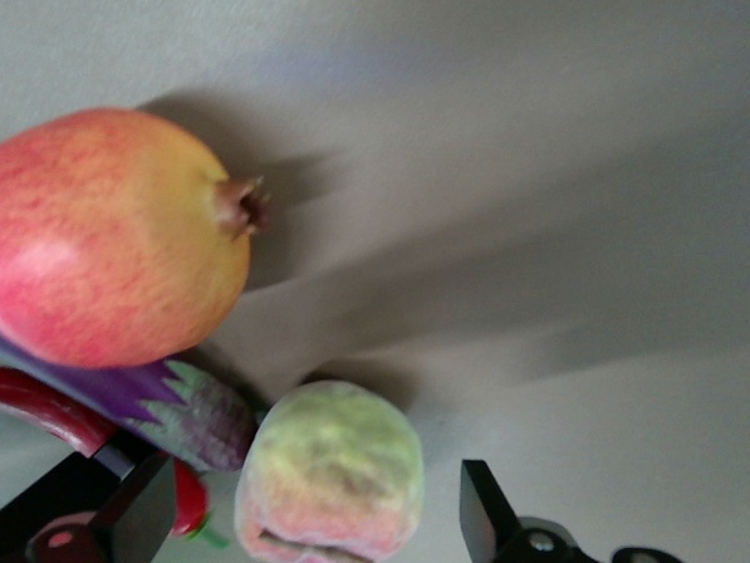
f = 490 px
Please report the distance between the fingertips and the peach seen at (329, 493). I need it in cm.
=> ~0.9 cm
